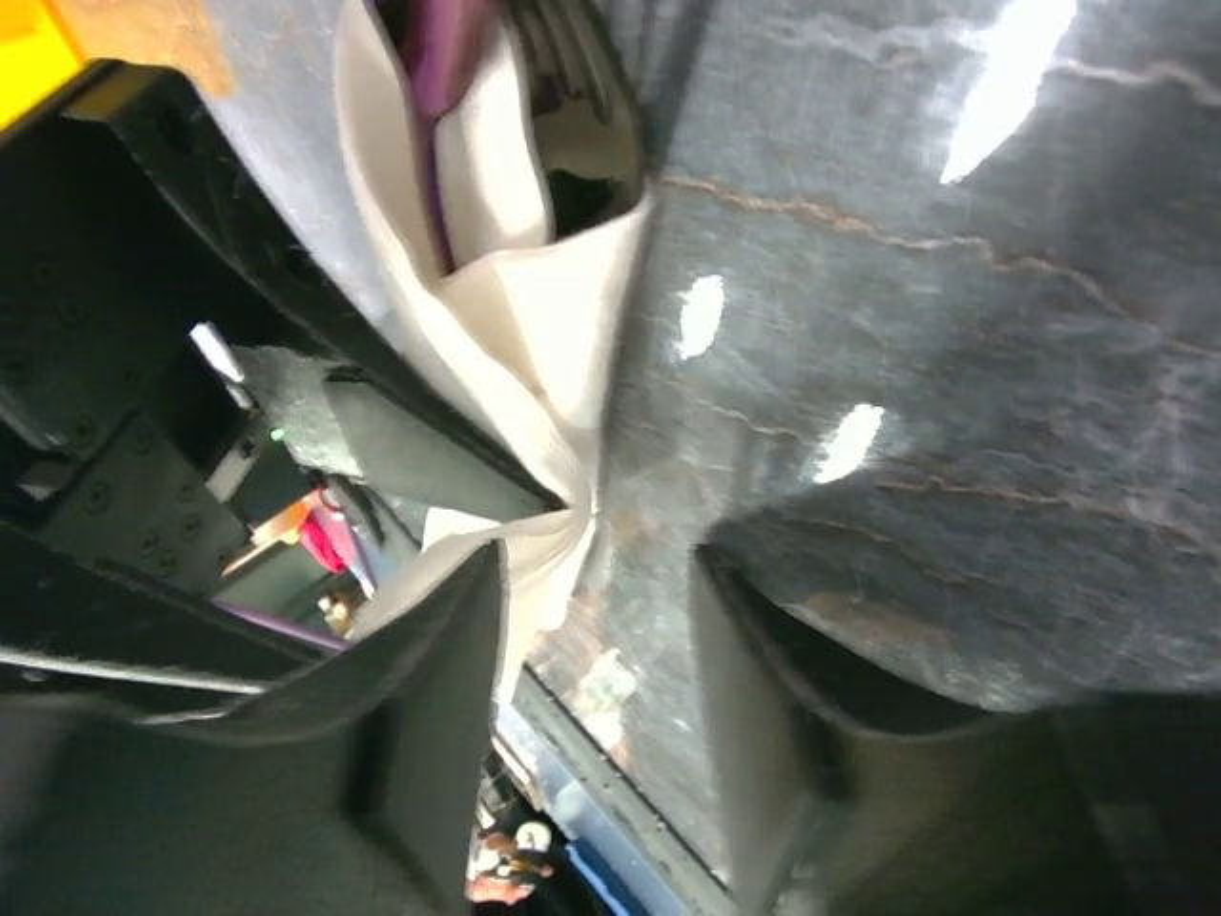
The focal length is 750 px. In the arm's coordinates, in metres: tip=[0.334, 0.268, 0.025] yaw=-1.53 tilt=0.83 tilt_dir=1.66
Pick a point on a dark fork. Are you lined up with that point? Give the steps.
Dark fork: at (582, 100)
Going straight down, the gripper lands at: (658, 514)
Offset right in the image: about -0.015 m
Offset up in the image: about 0.084 m
Image right, in the arm's axes = (cos(yaw), sin(yaw)) = (cos(-1.53), sin(-1.53)) = (0.041, -0.999)
Image up, in the arm's axes = (-sin(yaw), cos(yaw)) = (0.999, 0.041)
Move = offset right * image right + offset up * image up = -0.015 * (0.041, -0.999) + 0.084 * (0.999, 0.041) = (0.083, 0.018) m
Goal = tip + move = (0.334, 0.268) + (0.083, 0.018) = (0.417, 0.286) m
Distance to move = sqrt(0.083^2 + 0.018^2) = 0.085 m
Lined up (within 0.02 m)? 0.085 >= 0.02, so no
